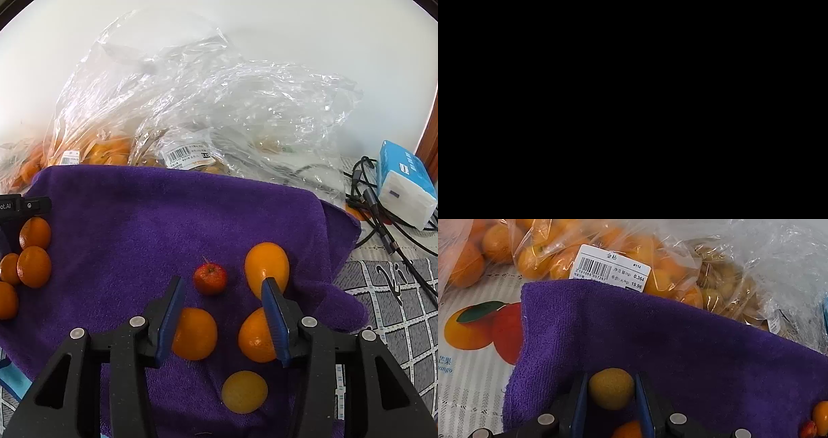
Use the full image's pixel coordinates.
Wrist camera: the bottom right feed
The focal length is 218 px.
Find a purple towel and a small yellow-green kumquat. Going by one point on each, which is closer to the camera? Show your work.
Purple towel: at (685, 346), depth: about 15.1 cm
Small yellow-green kumquat: at (612, 392), depth: about 10.9 cm
Comparison: 10.9 < 15.1
Closer: small yellow-green kumquat
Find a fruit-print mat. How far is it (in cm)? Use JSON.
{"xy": [473, 332], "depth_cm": 14.1}
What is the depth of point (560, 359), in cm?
11.1
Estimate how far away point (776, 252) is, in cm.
18.3
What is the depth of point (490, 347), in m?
0.14
